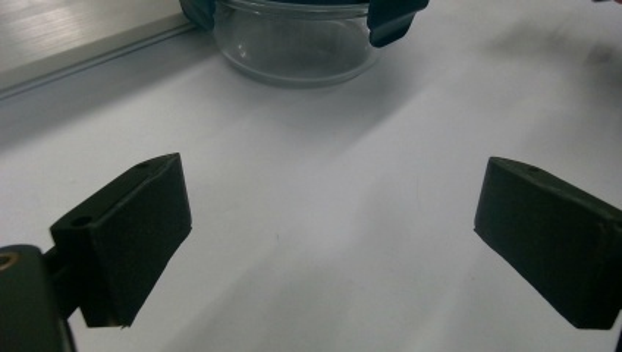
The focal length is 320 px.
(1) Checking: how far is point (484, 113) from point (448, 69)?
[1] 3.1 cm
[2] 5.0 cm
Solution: 2
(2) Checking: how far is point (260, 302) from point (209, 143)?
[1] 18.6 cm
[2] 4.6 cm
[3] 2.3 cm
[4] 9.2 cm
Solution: 4
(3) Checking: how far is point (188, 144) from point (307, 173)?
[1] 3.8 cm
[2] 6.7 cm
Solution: 2
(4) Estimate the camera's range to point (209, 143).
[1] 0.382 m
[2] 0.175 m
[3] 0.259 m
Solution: 2
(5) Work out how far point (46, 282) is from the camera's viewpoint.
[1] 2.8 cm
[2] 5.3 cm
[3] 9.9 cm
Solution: 2
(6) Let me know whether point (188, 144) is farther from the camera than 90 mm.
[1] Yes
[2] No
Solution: 1
